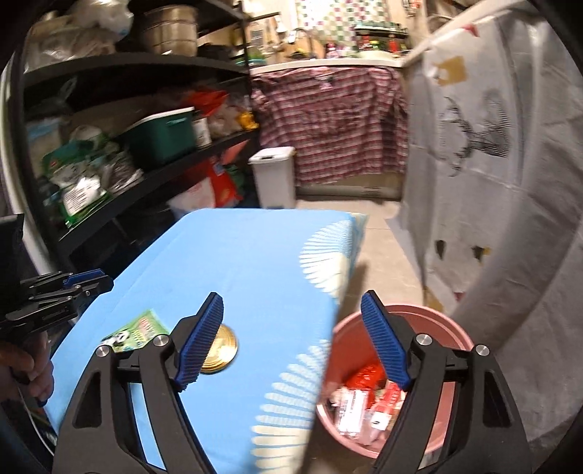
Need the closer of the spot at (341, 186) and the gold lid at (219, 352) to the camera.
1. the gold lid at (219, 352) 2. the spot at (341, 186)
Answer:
1
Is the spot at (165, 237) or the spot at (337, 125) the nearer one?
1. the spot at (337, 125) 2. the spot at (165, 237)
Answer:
2
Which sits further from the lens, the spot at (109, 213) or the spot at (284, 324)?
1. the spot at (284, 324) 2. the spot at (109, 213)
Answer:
2
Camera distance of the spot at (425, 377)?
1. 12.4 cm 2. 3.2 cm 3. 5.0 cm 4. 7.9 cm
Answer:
3
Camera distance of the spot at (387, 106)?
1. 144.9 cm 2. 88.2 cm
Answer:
2
